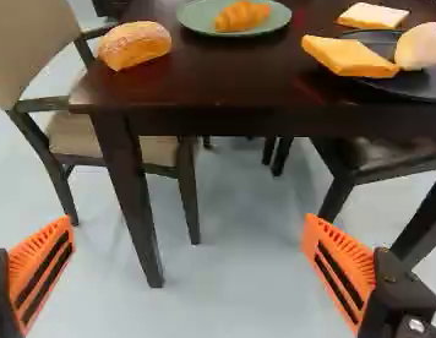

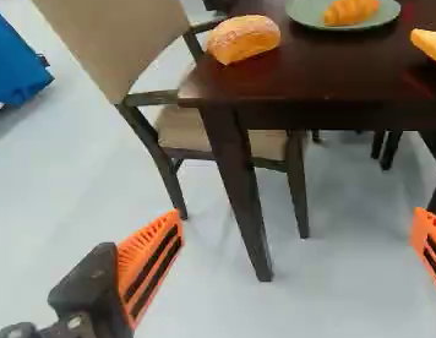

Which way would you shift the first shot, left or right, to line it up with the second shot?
Right
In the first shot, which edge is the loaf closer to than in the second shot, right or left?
Left
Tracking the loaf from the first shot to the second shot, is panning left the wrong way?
Yes
